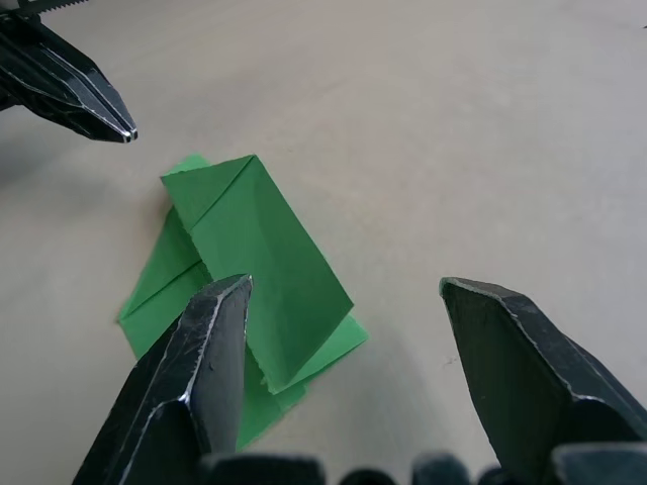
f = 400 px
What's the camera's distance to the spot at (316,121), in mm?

192

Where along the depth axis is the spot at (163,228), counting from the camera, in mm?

181

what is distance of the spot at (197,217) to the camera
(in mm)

165

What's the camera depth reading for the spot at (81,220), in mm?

196

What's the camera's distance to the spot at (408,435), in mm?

107

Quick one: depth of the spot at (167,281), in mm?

165

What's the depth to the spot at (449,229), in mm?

141

